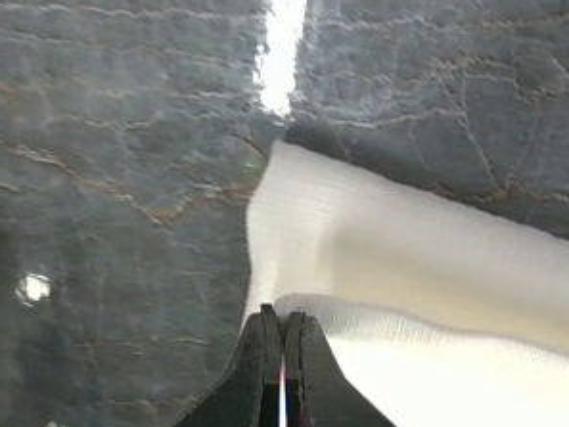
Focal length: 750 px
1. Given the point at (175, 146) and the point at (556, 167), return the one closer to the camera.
the point at (556, 167)
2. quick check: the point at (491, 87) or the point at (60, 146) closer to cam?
the point at (491, 87)
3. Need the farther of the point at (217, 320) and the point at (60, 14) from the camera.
the point at (217, 320)
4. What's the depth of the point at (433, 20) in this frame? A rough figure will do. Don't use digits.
fifteen centimetres
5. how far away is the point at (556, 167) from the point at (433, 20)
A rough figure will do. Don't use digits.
four centimetres
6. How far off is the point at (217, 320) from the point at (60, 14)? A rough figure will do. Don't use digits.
nine centimetres
